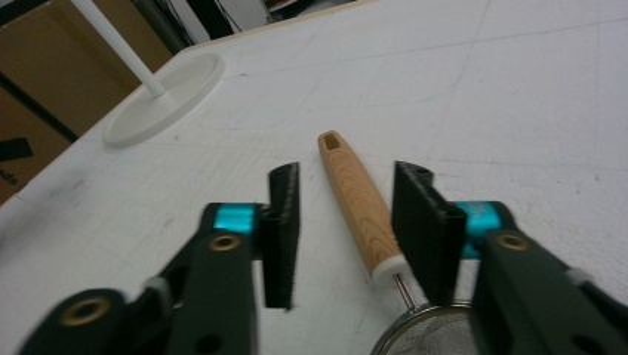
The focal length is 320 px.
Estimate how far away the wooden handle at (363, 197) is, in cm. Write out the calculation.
True span ≈ 2.2 cm
Opposite edges: (341, 207), (379, 190)
Span in pixels = √((379 − 341)² + (207 − 190)²) = 42 px
Distance from the camera = focal length × true span / span in pixels = 320 × 2.2 / 42 = 16.8 cm
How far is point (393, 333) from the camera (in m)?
0.12
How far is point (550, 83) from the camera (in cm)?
18.8
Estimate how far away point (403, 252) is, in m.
0.10
